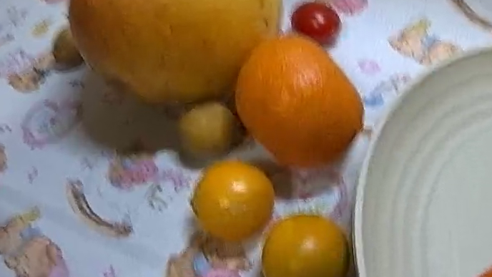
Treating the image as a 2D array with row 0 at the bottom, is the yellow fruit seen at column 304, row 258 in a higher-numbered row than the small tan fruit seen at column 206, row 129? No.
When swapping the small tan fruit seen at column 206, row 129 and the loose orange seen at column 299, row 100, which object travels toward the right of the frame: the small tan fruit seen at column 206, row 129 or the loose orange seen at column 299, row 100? The small tan fruit.
